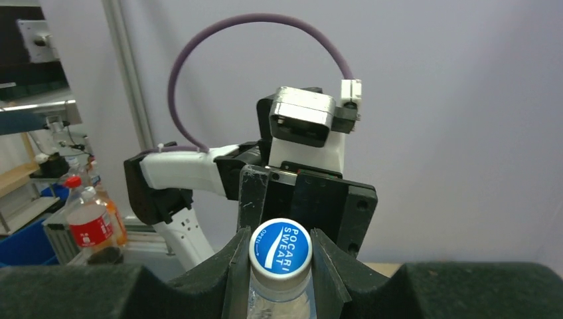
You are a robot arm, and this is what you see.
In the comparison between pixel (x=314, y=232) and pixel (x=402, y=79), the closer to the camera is pixel (x=314, y=232).
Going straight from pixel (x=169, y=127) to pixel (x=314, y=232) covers 72.0 cm.
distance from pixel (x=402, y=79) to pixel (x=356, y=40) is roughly 13.5 cm
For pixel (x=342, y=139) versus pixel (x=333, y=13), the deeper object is pixel (x=333, y=13).
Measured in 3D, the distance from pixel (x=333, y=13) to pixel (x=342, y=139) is 47.6 cm.
